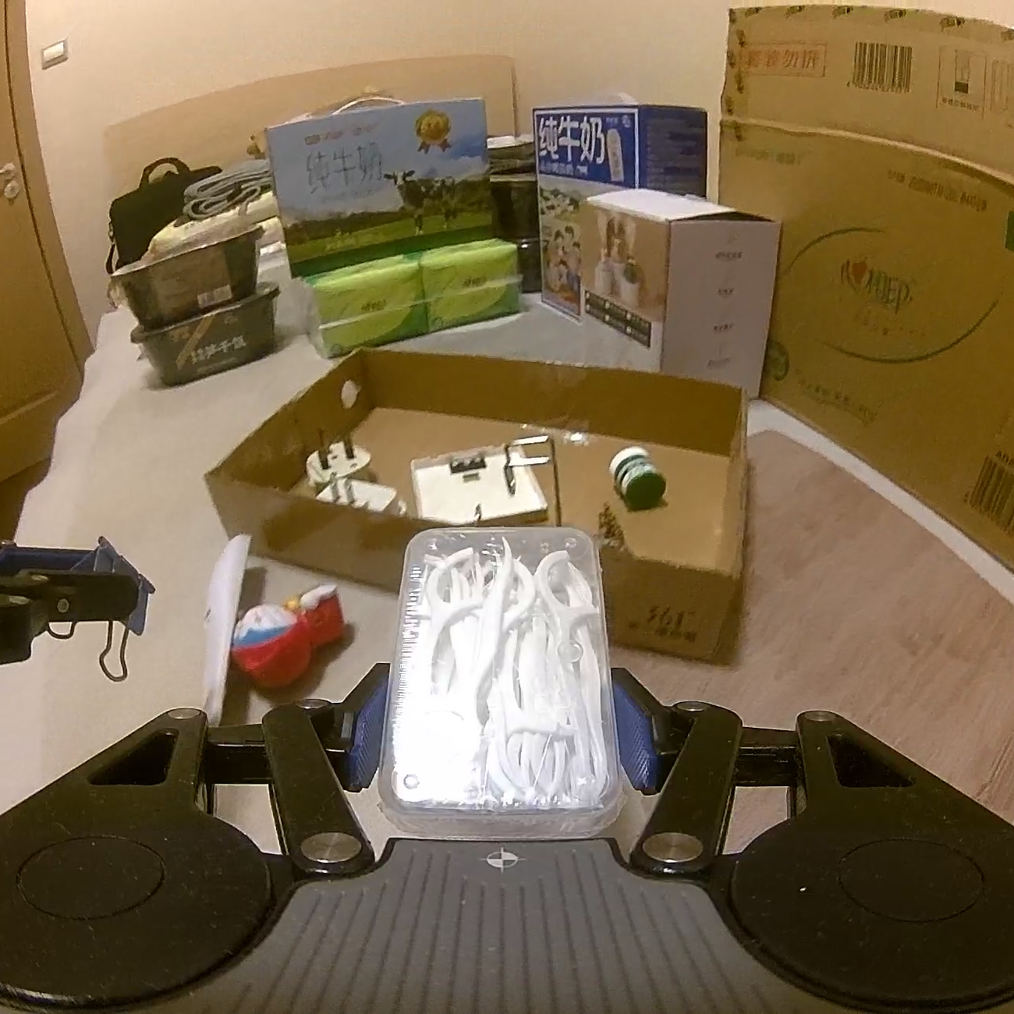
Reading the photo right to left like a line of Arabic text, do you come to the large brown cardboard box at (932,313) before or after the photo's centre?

Before

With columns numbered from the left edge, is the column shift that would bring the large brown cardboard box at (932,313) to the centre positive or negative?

Negative

